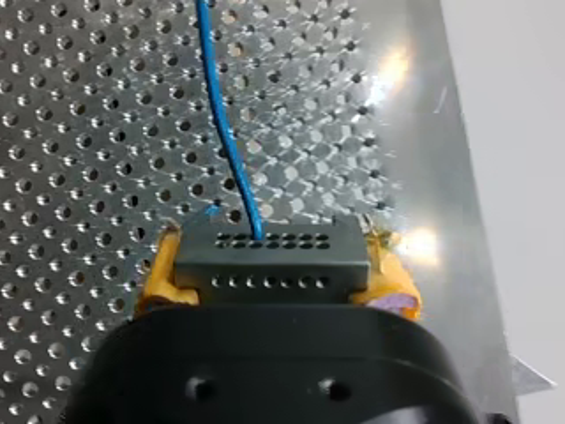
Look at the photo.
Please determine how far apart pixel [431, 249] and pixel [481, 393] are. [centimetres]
9.4
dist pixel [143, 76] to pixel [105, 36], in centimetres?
3.4
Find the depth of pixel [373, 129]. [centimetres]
33.2
